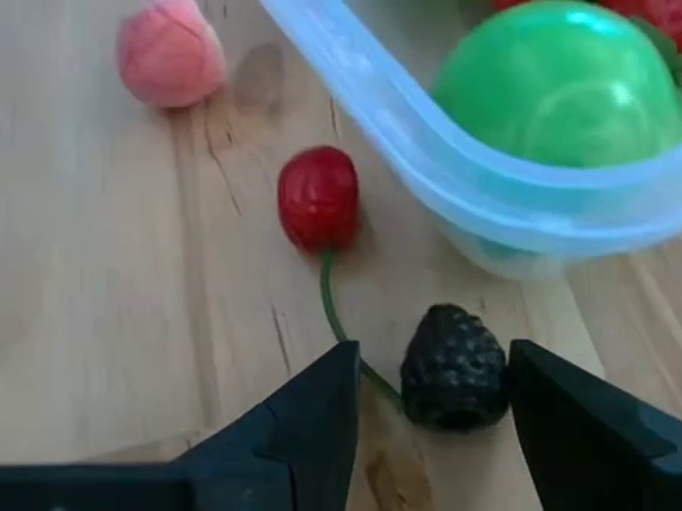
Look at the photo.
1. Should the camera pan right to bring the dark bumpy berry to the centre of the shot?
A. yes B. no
A
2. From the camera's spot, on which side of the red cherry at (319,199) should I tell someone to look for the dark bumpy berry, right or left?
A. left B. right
B
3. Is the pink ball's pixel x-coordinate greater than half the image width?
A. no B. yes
A
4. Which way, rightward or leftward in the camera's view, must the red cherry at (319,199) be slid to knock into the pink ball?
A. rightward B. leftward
B
